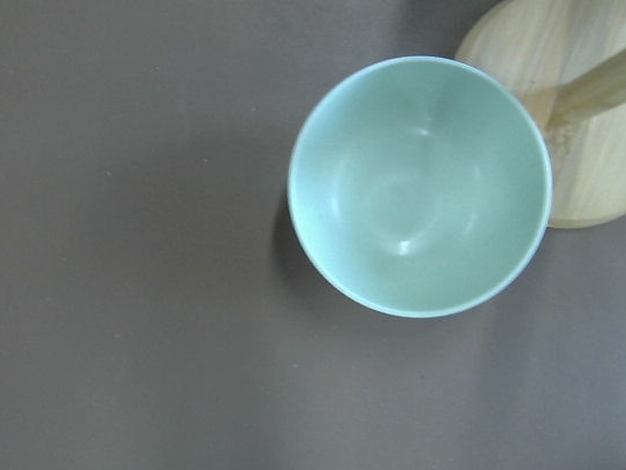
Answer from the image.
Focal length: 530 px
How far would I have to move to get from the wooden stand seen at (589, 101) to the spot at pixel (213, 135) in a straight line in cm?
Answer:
21.6 cm
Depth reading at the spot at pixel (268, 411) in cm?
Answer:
32.5 cm
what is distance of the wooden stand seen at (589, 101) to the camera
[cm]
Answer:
29.2 cm
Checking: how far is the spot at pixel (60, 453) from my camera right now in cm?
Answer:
32.2 cm
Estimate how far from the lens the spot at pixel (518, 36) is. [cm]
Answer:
32.6 cm
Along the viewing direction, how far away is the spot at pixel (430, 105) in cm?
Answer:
30.3 cm
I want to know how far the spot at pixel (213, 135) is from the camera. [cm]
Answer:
32.9 cm
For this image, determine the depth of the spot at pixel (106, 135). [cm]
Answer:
32.8 cm
